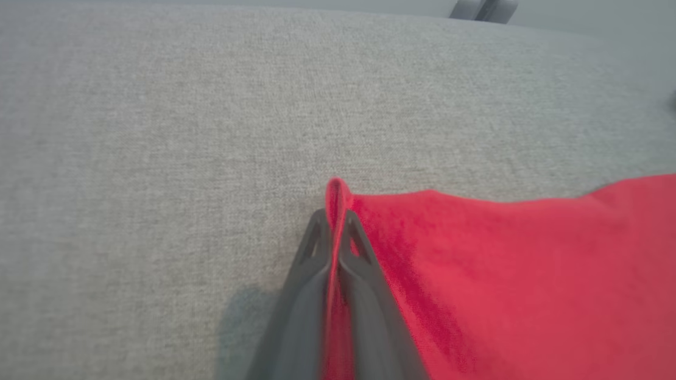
Q: What distance separates the surface at (x=460, y=192) from the camera?
A: approx. 126 millimetres
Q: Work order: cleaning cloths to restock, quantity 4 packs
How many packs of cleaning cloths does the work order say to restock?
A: 4 packs
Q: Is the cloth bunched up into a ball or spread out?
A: The part of the cloth in view is mostly spread out.
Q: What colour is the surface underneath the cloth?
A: The surface is grey.
Q: I want to know how far the surface at (x=488, y=174) is from the camera.
A: approx. 134 millimetres
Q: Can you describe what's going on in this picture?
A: A two-fingered gripper is at a piece of soft red fabric, with an edge of the cloth sitting between its dark grey fingers. The fabric lies on a grey, woven-looking surface. Something grey is partly visible at the top edge of the view.
Q: For the garment at (x=528, y=281) and the surface at (x=647, y=2), whose distance to the camera is larger?
A: the surface at (x=647, y=2)
